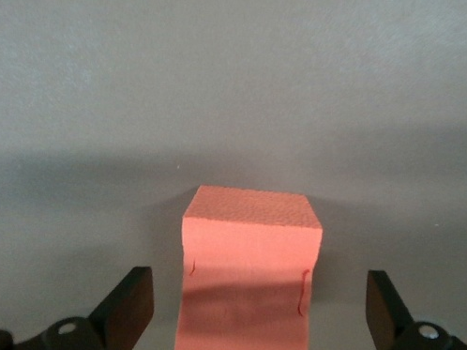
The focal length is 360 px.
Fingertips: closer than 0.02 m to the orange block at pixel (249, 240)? No.
